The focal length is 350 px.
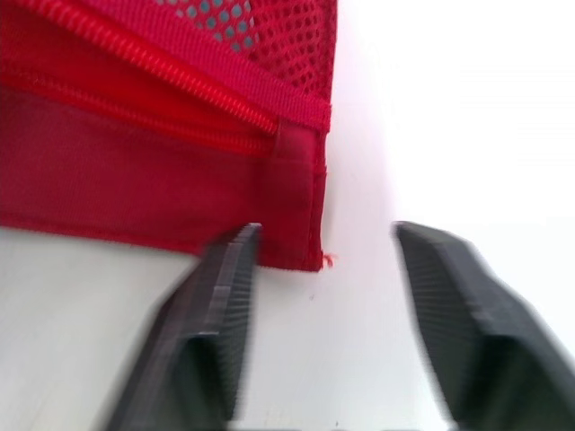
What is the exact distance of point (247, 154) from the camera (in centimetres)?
11.1

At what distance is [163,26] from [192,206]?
49mm

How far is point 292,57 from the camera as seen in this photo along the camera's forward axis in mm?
119

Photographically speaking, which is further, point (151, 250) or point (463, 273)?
point (151, 250)

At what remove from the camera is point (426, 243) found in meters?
0.081

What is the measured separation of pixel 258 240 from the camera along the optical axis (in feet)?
0.337

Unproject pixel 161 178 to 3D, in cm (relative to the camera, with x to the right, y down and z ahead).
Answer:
(-3.8, -1.1, 10.4)

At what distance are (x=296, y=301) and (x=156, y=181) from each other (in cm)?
5.4

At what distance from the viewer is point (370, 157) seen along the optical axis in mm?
127

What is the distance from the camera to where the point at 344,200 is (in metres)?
0.115

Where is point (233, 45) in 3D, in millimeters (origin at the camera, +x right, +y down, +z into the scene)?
(-17, -52, 107)

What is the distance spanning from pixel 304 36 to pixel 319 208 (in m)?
0.061

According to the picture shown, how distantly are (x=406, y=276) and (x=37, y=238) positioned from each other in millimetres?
97

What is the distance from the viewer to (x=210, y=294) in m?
0.065

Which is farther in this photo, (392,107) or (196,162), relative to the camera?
(392,107)

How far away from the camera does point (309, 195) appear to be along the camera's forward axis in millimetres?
115

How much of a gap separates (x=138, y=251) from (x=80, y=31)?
5.6 cm

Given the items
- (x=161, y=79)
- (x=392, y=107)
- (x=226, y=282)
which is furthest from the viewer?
(x=392, y=107)

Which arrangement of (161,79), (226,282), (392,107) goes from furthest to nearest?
1. (392,107)
2. (161,79)
3. (226,282)

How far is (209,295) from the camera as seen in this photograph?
2.56 inches

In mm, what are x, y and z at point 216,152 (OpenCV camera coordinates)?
(-22, -19, 108)

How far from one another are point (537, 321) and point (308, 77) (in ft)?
0.322

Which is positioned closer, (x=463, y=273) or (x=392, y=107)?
(x=463, y=273)
